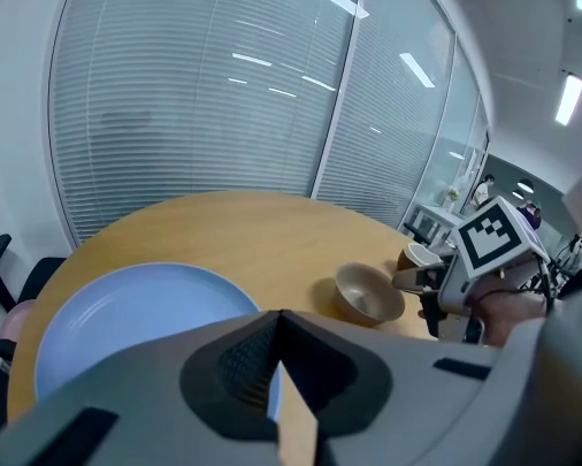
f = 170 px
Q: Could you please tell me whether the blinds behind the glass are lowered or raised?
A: The blinds are lowered.
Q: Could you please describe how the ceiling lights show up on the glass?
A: They appear as bright white streaks reflected in the glass.
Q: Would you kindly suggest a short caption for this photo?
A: Grippers at a round wooden table
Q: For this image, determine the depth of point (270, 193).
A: 644 millimeters.
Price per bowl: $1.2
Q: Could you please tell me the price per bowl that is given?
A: The price given is $1.2 per bowl.
